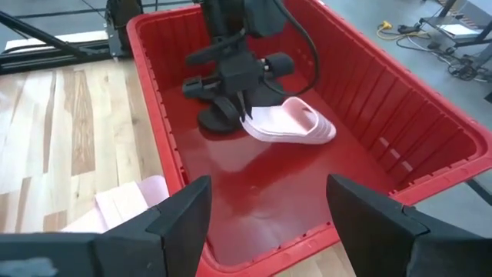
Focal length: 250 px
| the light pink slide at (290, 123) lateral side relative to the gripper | Right. |
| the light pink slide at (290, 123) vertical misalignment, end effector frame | Down 3.8 inches. |
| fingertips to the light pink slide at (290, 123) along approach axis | 16.2 inches. |
